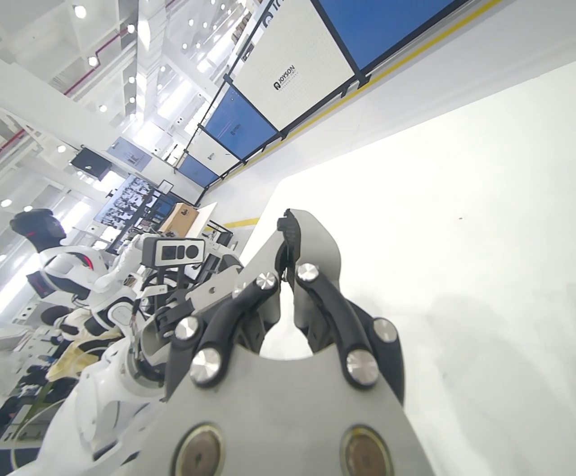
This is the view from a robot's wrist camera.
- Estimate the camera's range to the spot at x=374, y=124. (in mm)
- Estimated at 1781 mm.
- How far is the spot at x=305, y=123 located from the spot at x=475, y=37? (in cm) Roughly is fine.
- Roughly 195 cm.
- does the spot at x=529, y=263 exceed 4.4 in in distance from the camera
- yep
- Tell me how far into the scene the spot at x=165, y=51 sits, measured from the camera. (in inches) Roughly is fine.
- Roughly 163 in.
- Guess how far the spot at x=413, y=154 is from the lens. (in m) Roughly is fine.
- I'd say 0.36 m.
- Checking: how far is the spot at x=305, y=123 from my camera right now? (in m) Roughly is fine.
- That's 2.97 m.
